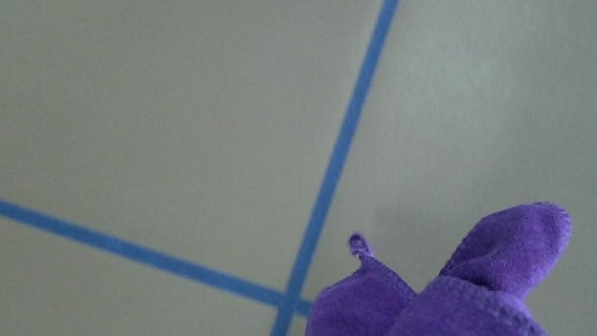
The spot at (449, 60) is 0 cm above the work surface.
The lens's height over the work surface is 36 cm.
